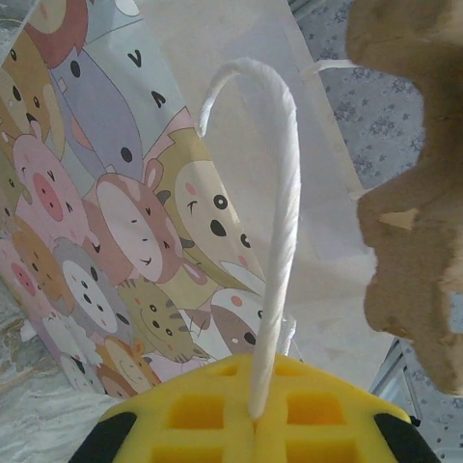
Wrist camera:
How far up or down in the gripper frame must the TCP shift to be aligned with the cartoon-animal gift bag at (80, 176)?

up: 22 mm

Along the direction of approach, how far does the cartoon-animal gift bag lie ahead of the tips?

92 mm

Work out how far left or right the cartoon-animal gift bag is from the claw.

left: 77 mm

